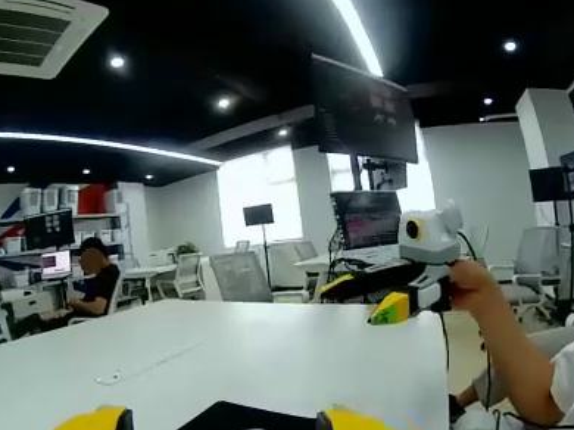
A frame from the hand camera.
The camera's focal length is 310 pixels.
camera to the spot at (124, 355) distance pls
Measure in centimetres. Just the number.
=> 60.4
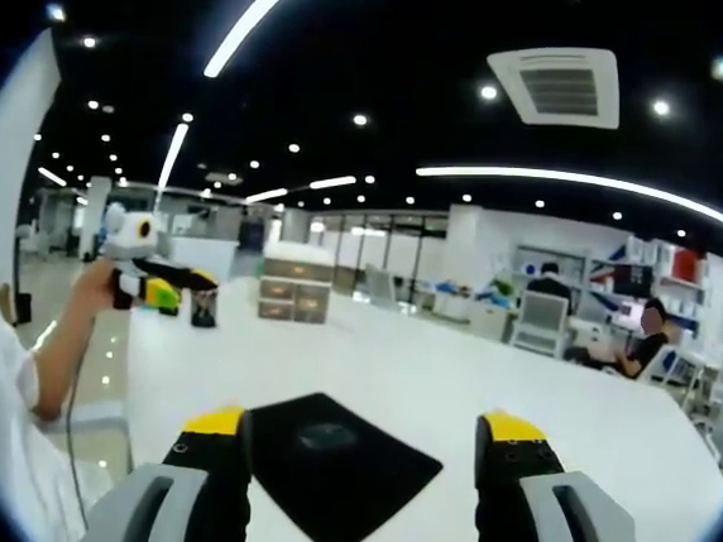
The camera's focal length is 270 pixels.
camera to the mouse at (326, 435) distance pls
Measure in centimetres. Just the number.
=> 28.7
